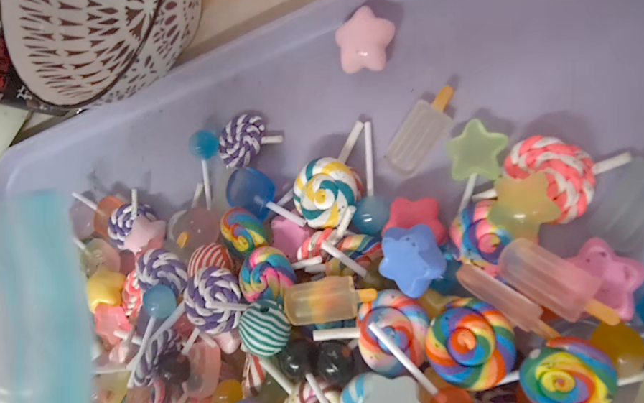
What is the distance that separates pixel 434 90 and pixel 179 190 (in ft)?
0.45

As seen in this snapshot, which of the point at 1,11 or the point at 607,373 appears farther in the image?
the point at 1,11

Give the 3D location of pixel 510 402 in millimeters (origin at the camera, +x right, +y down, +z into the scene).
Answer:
(62, 63, 167)

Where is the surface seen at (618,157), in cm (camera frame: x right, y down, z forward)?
(9.6, -1.3, 17.3)

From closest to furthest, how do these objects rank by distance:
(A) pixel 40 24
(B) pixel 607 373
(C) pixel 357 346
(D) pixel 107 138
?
(B) pixel 607 373 < (C) pixel 357 346 < (A) pixel 40 24 < (D) pixel 107 138

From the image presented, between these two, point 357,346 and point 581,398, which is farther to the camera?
point 357,346

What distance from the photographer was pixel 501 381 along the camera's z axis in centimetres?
16.6

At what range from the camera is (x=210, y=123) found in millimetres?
247

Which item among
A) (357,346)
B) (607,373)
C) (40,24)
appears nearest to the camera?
(607,373)

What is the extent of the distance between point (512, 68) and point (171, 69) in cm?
15.9

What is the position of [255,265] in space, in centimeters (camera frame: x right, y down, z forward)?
(-3.0, 2.6, 20.3)

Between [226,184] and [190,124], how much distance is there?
1.56 inches

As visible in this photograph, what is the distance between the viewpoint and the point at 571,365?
15.5 centimetres

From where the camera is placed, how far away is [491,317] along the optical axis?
0.17 m

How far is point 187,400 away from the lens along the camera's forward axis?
0.685 feet

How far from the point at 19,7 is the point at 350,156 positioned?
192 millimetres

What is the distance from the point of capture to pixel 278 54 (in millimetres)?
231

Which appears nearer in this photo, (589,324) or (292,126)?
(589,324)

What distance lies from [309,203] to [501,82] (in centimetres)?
8.4

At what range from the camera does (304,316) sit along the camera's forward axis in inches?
7.31

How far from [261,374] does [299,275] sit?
0.04 m

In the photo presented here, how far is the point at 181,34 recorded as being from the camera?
0.723 feet

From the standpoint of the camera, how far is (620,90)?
174 millimetres
